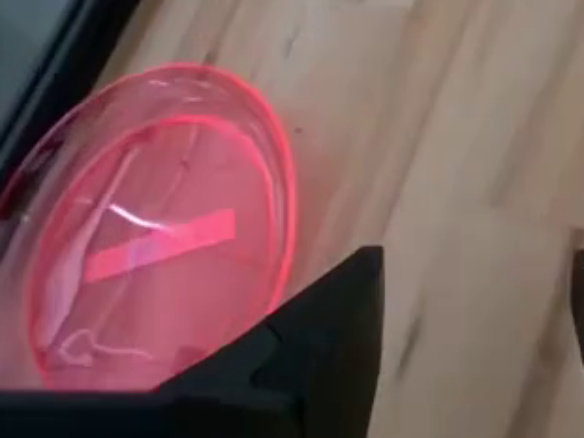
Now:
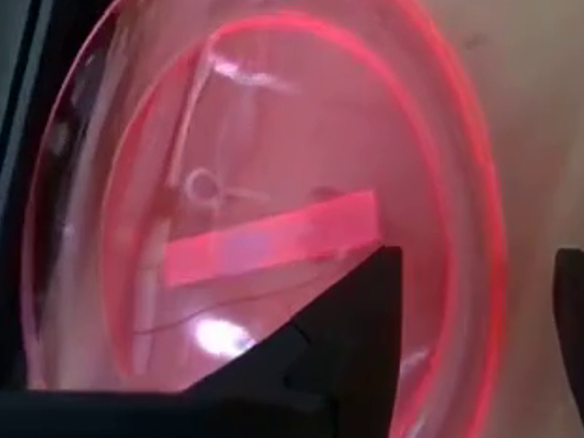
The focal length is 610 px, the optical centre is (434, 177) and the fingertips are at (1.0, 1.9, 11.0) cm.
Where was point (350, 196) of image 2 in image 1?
[218, 213]
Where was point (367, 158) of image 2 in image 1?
[231, 192]
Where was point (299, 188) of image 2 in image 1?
[193, 213]
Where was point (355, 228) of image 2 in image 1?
[220, 231]
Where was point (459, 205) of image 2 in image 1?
[279, 215]
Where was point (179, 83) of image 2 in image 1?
[119, 152]
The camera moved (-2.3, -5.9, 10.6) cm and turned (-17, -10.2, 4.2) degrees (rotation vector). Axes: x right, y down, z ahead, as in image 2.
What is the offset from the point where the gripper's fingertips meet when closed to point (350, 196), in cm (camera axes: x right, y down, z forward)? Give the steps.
Match in image 1: (218, 213)
Lens distortion: small
Without the rotation = (218, 213) rotated by (17, 10.2, -4.2) degrees = (328, 43)
Disparity in y = 43 - 196 = -153 px
Pixels from centre = 43 - 177 = -134 px
Depth = (focal length * move down - pixels from centre * move ahead) / disparity = (610 * (-5.9) - (-134) * 10.6) / (-153) = (-3599 - (-1420.4)) / (-153) = -2178.6 / (-153) = 14.2 cm
Right of the camera = (x - centre x) * depth / focal length = (350 - 434) * 14.2 / 610 = -2.0 cm
Down from the camera = (y - centre y) * depth / focal length = (196 - 177) * 14.2 / 610 = 0.4 cm
From the fingertips = (right, down, depth) - fingertips = (-2.0, 0.4, 14.2) - (1.0, 1.9, 11.0) = (-3.0, -1.5, 3.2) cm
Between the fingers? no
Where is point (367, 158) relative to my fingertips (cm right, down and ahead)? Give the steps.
Match in image 1: (231, 192)
Lens distortion: small
Without the rotation = (231, 192) rotated by (17, 10.2, -4.2) degrees = (337, 21)
Disparity in y = 21 - 158 = -137 px
Pixels from centre = 21 - 177 = -156 px
Depth = (focal length * move down - pixels from centre * move ahead) / disparity = (610 * (-5.9) - (-156) * 10.6) / (-137) = (-3599 - (-1653.6)) / (-137) = -1945.4 / (-137) = 14.2 cm
Right of the camera = (x - centre x) * depth / focal length = (367 - 434) * 14.2 / 610 = -1.6 cm
Down from the camera = (y - centre y) * depth / focal length = (158 - 177) * 14.2 / 610 = -0.4 cm
From the fingertips = (right, down, depth) - fingertips = (-1.6, -0.4, 14.2) - (1.0, 1.9, 11.0) = (-2.6, -2.3, 3.2) cm
Between the fingers? no
